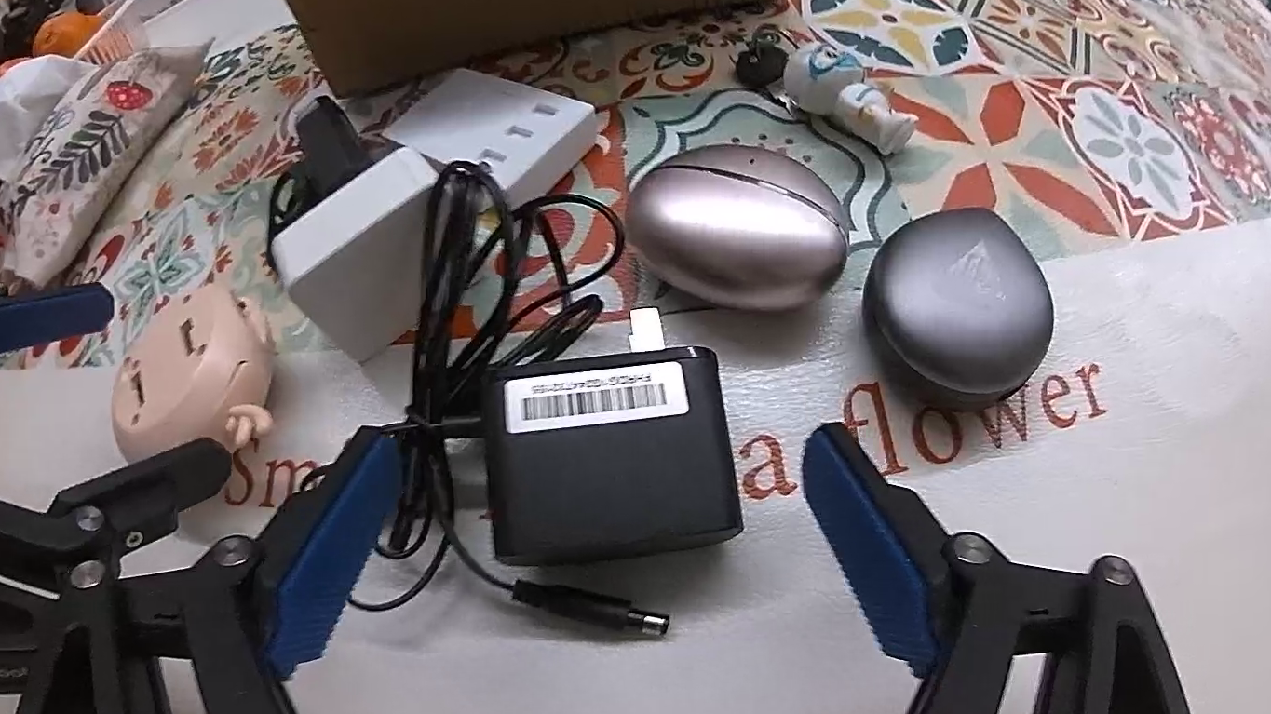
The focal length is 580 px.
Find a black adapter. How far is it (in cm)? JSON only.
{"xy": [608, 455], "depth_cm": 11.1}
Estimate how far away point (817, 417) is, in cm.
13.6
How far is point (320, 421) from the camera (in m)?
0.16
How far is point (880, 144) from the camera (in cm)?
17.2
